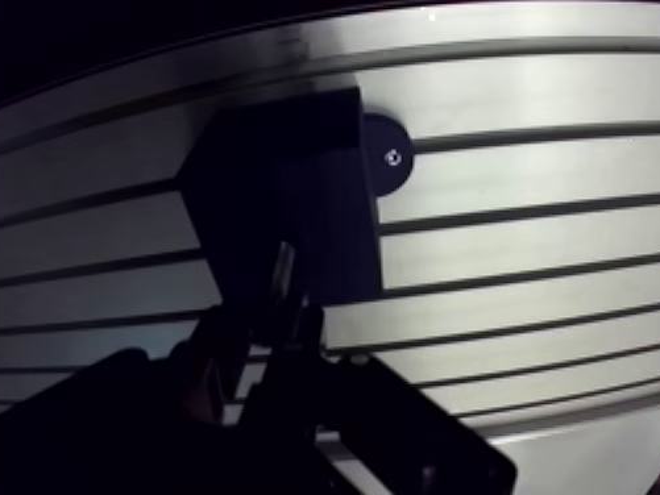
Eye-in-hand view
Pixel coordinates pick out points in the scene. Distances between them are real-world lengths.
Operator: how far away is the spot at pixel [343, 212] from the spot at pixel [455, 225]
Robot: 11.0 cm
Operator: Is the spot at pixel [343, 212] more in the foreground than the spot at pixel [464, 116]?
Robot: yep
Operator: How far is the spot at pixel [103, 344] beyond the spot at pixel [370, 267] as seen from the camera?
Robot: 14.6 cm
Operator: Please identify which of the spot at pixel [386, 350] and the spot at pixel [455, 225] is nearest the camera.
Robot: the spot at pixel [455, 225]
Operator: What depth would a depth sensor at the camera report for the spot at pixel [619, 285]?
Robot: 30.9 cm
